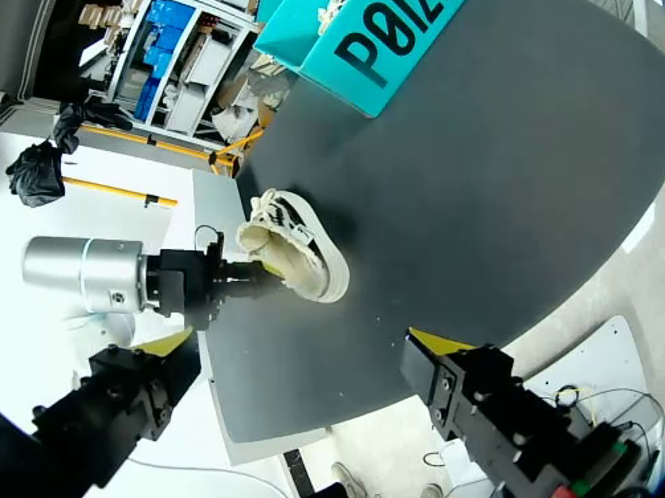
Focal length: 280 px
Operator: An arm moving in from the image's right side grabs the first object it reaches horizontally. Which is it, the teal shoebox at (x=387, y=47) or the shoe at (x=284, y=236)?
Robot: The teal shoebox
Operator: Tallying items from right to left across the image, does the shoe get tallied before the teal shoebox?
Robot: No
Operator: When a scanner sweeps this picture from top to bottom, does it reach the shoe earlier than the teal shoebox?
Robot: No
